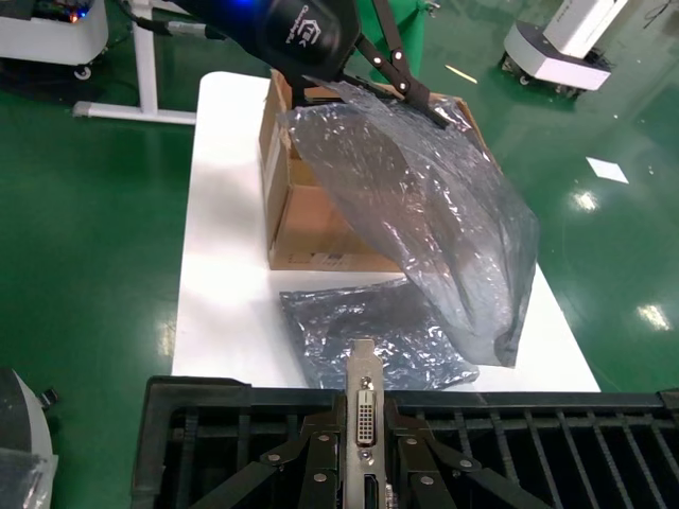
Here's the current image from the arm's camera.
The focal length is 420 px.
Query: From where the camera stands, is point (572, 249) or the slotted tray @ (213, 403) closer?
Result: The slotted tray @ (213, 403).
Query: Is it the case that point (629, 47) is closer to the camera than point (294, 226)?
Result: No.
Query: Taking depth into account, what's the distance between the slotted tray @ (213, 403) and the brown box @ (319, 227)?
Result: Approximately 25.3 cm.
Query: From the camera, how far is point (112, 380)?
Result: Approximately 107.7 cm.
